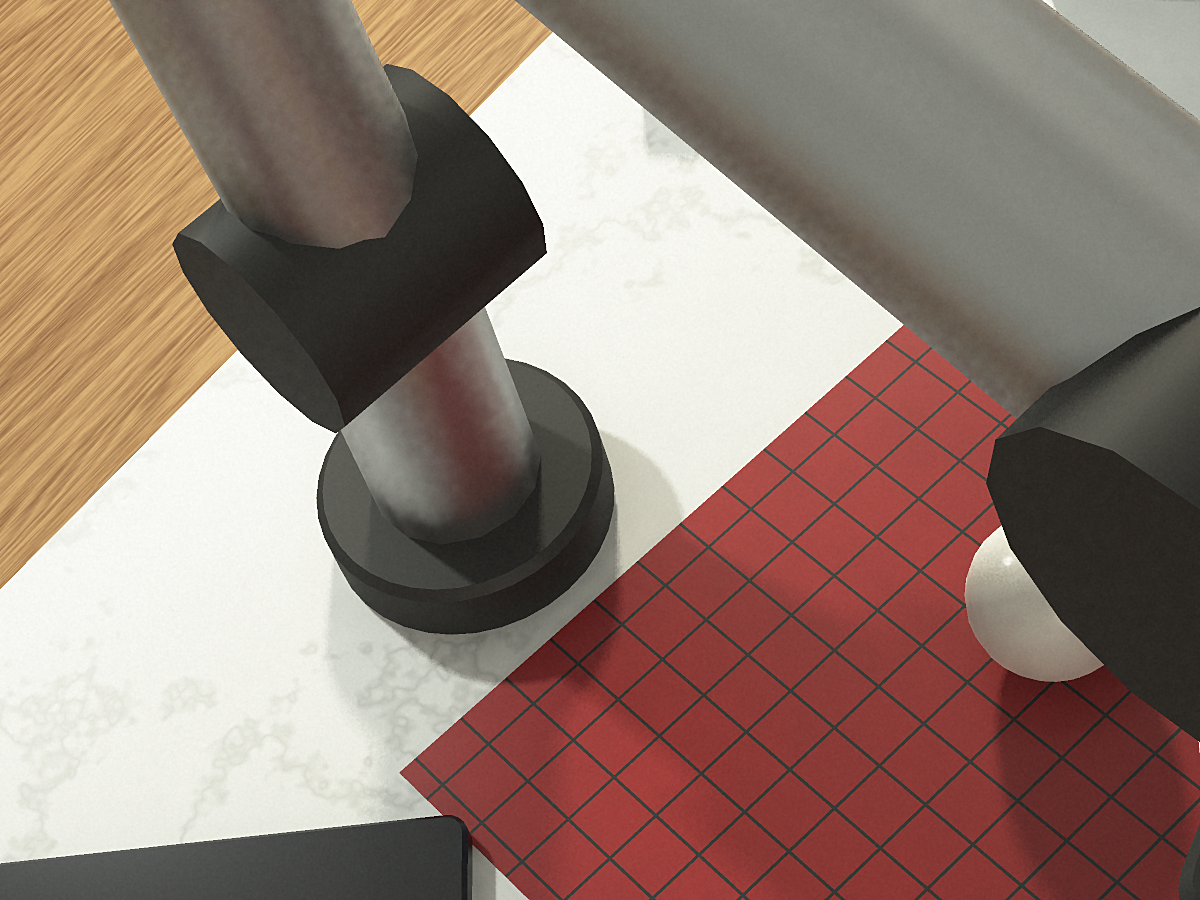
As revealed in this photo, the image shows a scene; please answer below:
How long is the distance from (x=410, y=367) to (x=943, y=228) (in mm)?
459

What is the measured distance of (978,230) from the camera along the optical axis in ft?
1.777

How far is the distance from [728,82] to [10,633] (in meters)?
0.680

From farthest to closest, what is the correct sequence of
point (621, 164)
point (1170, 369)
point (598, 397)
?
point (621, 164)
point (598, 397)
point (1170, 369)

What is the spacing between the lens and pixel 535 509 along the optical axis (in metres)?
1.100

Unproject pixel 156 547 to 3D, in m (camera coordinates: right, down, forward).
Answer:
(-0.201, 0.044, 1.171)

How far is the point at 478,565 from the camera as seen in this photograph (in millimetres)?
1089

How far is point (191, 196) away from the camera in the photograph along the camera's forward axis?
7.879 feet

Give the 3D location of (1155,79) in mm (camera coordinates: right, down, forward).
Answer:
(260, -174, 1212)

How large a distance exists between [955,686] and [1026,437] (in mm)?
538

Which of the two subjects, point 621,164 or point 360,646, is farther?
point 621,164

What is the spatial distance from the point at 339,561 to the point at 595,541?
110 millimetres

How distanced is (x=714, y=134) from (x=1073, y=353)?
0.325 ft

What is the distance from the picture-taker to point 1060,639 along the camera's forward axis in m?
0.998

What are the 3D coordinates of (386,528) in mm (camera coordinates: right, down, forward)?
(-92, 34, 1109)

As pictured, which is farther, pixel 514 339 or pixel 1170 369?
pixel 514 339

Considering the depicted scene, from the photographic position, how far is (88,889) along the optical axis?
1063 mm

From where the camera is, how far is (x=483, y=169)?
962mm

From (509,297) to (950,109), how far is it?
2.228 ft

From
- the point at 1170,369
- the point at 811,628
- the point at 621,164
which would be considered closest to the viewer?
the point at 1170,369

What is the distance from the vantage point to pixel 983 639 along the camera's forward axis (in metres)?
1.019

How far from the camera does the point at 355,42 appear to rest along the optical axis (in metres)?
0.910

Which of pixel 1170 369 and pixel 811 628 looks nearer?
pixel 1170 369
